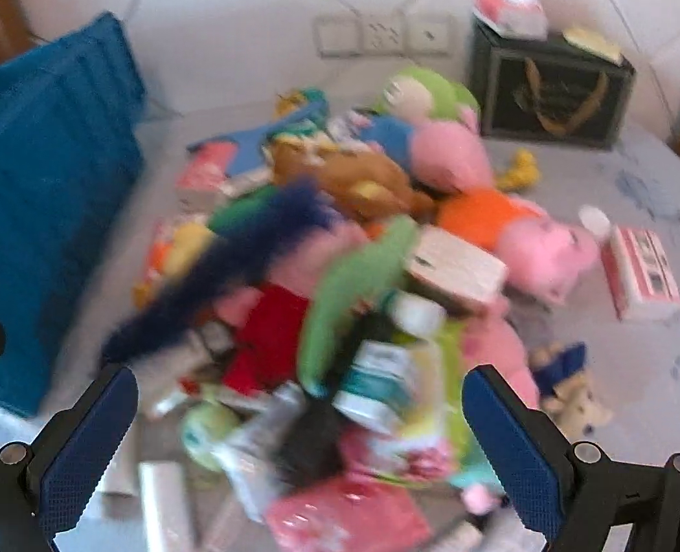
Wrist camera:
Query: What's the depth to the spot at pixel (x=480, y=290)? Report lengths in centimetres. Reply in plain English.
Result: Roughly 34.0 centimetres from the viewpoint.
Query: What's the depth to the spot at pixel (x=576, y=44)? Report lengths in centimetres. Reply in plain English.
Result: Roughly 49.5 centimetres from the viewpoint.
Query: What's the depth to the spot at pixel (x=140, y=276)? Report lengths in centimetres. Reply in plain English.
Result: Roughly 52.2 centimetres from the viewpoint.
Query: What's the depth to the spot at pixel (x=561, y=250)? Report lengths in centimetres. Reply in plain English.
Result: Roughly 34.1 centimetres from the viewpoint.
